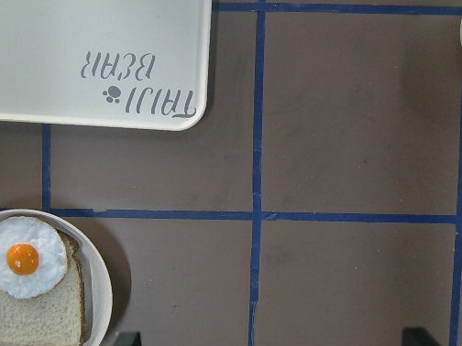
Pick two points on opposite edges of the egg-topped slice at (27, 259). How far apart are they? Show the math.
Real size ~ 9.1 cm
Edges: (27, 217), (27, 297)
Size in the image = 297 - 217 = 80 px
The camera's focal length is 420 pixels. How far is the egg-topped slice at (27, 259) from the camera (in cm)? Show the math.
Distance = focal length * real size / size in the image = 420 * 9.1 / 80 = 47.8 cm
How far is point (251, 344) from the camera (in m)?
0.507
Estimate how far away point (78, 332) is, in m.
0.487
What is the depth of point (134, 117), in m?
0.489
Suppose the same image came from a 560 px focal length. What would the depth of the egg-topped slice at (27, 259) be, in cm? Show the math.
Distance = focal length * real size / size in the image = 560 * 9.1 / 80 = 63.7 cm
